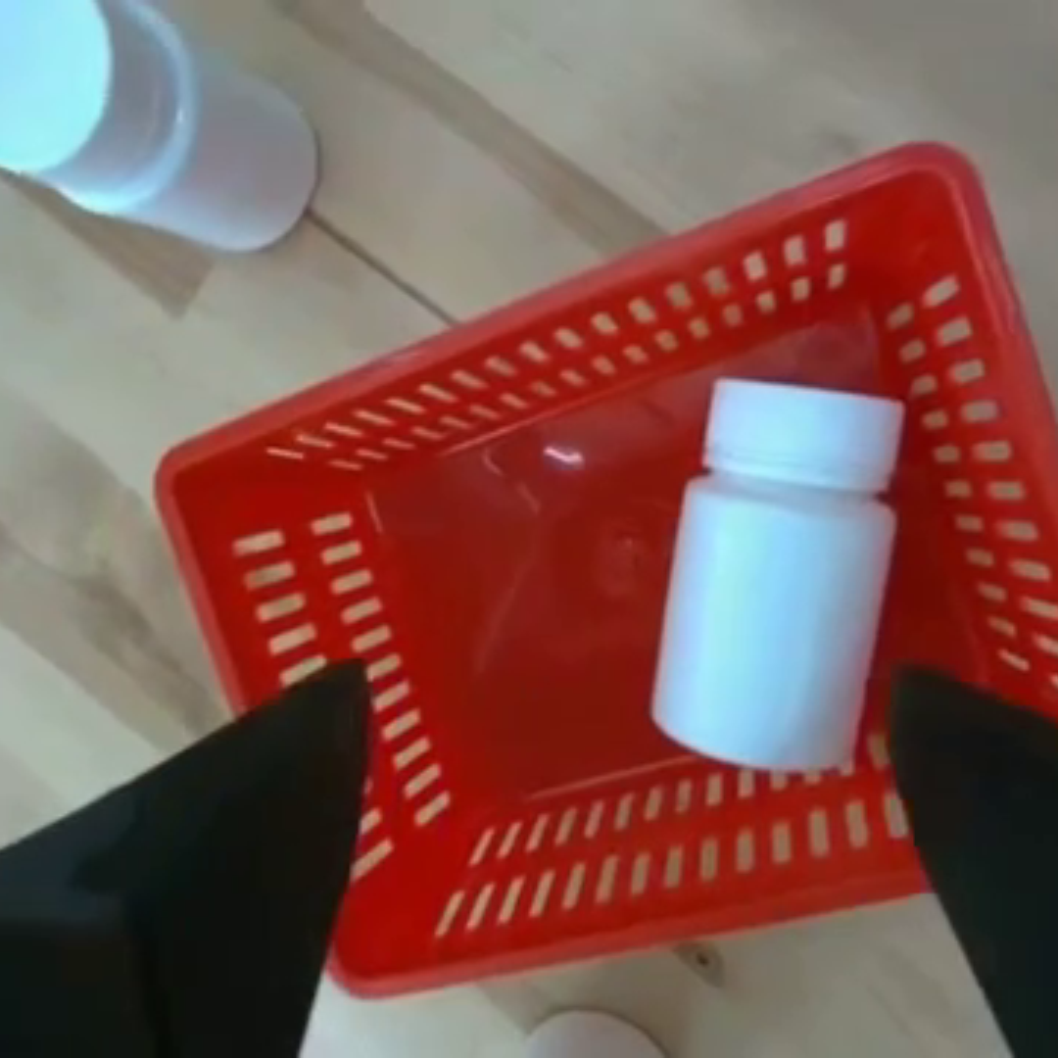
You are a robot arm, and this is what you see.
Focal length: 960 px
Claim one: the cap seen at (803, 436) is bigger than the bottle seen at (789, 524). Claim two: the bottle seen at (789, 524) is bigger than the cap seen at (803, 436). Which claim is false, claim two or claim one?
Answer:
claim one
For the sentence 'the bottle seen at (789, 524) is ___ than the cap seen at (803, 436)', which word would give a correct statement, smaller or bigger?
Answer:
bigger
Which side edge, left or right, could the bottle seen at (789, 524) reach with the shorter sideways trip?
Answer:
right
